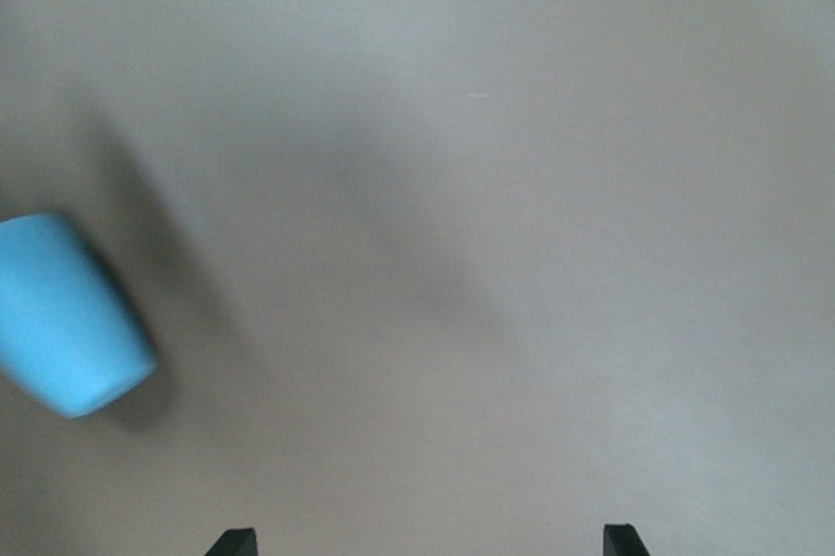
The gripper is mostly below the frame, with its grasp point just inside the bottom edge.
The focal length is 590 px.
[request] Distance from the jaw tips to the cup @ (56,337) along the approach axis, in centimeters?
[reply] 16.3
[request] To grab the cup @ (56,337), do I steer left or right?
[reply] left
